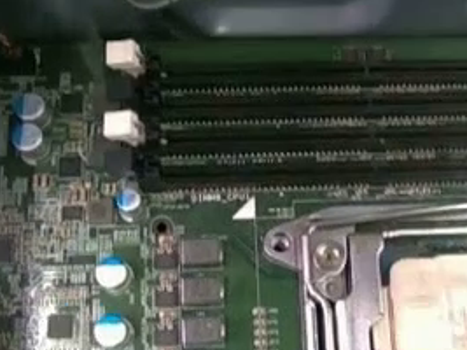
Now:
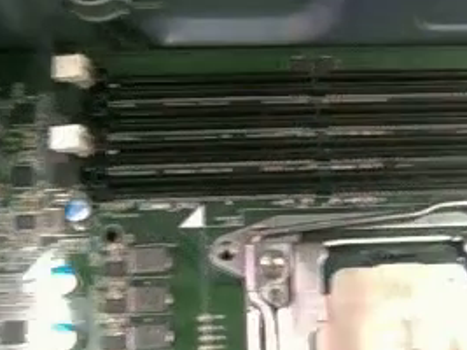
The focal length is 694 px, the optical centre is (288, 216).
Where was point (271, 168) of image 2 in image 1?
[325, 159]
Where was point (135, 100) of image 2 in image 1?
[186, 90]
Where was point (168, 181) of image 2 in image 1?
[220, 171]
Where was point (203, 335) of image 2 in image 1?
[257, 329]
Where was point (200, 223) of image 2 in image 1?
[252, 214]
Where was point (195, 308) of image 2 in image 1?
[248, 301]
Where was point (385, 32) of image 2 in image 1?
[437, 22]
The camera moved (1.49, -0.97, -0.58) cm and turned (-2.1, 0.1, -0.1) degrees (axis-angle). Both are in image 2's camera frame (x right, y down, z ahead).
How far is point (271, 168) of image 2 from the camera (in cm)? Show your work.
Same point in image 1: (325, 159)
Lens distortion: small
Corrected for the turn = (325, 159) rotated by (2.1, -0.1, 0.1) degrees = (324, 133)
Parallax in x = 324 - 271 = 53 px
Pixels from centre = 324 - 288 = 36 px
Depth = (focal length × move right - pixels from centre × move ahead) / parallax = (694 × 1.49 - 36 × (-0.58)) / 53 = (1034.06 - (-20.88)) / 53 = 1054.94 / 53 = 19.9 cm
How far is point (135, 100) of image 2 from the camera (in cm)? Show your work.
Same point in image 1: (186, 90)
Lens distortion: small
Corrected for the turn = (186, 90) rotated by (2.1, -0.1, 0.1) degrees = (184, 63)
Parallax in x = 184 - 135 = 49 px
Pixels from centre = 184 - 288 = -104 px
Depth = (focal length × move right - pixels from centre × move ahead) / parallax = (694 × 1.49 - (-104) × (-0.58)) / 49 = (1034.06 - 60.32) / 49 = 973.74 / 49 = 19.9 cm
